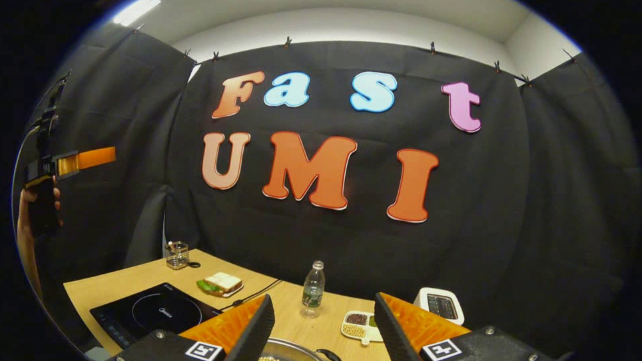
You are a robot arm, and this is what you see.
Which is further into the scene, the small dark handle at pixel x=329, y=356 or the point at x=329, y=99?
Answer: Of the small dark handle at pixel x=329, y=356 and the point at x=329, y=99, the one sitting further away is the point at x=329, y=99.
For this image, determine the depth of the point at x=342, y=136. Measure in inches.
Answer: Measured from the camera, the point at x=342, y=136 is 32in away.
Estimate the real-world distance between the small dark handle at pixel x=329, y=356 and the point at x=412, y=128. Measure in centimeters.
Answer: The estimated distance from the point at x=412, y=128 to the small dark handle at pixel x=329, y=356 is 87cm.
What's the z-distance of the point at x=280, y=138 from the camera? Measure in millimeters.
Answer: The distance from the camera to the point at x=280, y=138 is 879mm.
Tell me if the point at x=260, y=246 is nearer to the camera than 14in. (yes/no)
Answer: no
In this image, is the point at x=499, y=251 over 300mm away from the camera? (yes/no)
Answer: yes
